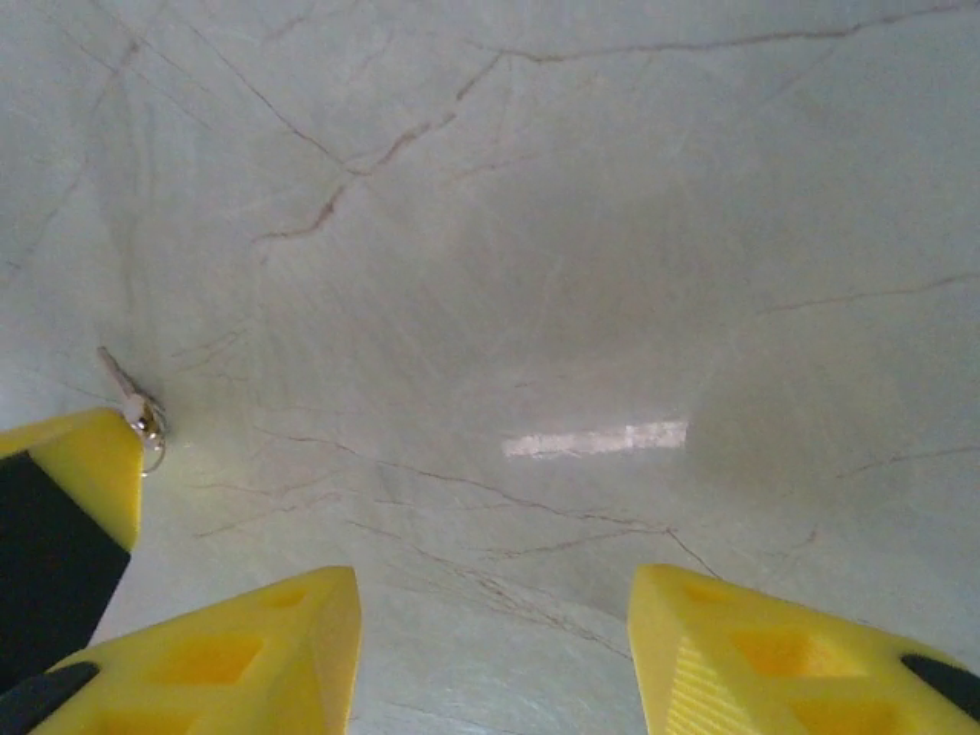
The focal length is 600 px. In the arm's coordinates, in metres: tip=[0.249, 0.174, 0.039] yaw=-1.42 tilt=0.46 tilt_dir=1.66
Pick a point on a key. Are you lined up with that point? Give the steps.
Key: pixel (120, 377)
Going straight down, the gripper lands at: (562, 486)
Offset right in the image ≈ -0.139 m
Offset up in the image ≈ -0.004 m
Image right, in the arm's axes = (cos(yaw), sin(yaw)) = (cos(-1.42), sin(-1.42)) = (0.150, -0.989)
Image up, in the arm's axes = (-sin(yaw), cos(yaw)) = (0.989, 0.150)
Move = offset right · image right + offset up · image up = -0.139 · (0.150, -0.989) + (-0.004) · (0.989, 0.150) = (-0.025, 0.137) m
Target = tip + move = (0.249, 0.174) + (-0.025, 0.137) = (0.224, 0.311) m
Distance to move = √((-0.025)² + 0.137²) = 0.139 m
Lined up (within 0.02 m)? 0.139 ≥ 0.02, so no
